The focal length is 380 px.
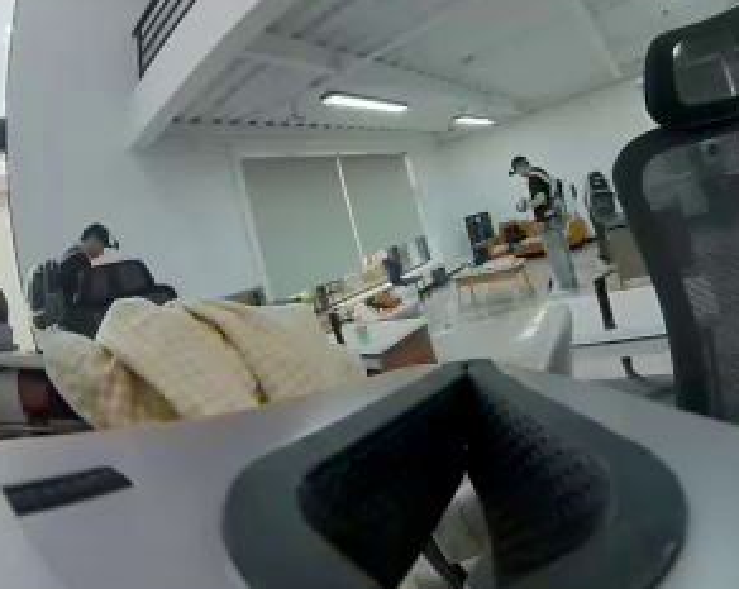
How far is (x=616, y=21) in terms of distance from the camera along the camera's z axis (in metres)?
2.614

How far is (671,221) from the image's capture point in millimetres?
408

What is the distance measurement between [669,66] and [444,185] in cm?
561.5

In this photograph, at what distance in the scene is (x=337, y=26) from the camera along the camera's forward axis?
8.040 feet

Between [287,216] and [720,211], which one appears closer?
[720,211]

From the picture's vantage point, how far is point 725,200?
1.119ft

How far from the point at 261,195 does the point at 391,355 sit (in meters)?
3.153

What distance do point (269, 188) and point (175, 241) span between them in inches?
47.22

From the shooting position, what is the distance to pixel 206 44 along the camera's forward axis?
2.097 m

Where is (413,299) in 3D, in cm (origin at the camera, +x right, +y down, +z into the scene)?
(53.2, 7.1, 478.1)

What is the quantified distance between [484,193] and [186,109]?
12.925 feet

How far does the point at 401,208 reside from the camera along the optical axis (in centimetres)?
529.8

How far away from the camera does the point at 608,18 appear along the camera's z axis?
2.555 metres

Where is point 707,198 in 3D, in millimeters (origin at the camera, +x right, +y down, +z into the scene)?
(429, -97, 360)

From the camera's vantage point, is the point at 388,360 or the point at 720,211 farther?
the point at 388,360

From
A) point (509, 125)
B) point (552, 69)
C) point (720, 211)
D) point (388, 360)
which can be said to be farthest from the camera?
point (509, 125)

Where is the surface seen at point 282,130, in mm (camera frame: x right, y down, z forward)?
(-1148, -1943, 4487)

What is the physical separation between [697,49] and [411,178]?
17.281ft

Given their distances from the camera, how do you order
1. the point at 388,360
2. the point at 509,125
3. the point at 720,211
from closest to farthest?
the point at 720,211 < the point at 388,360 < the point at 509,125

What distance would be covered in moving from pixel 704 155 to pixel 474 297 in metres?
4.366

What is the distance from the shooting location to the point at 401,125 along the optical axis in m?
5.190

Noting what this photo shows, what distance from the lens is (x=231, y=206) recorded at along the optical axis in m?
4.207

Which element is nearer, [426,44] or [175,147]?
[426,44]
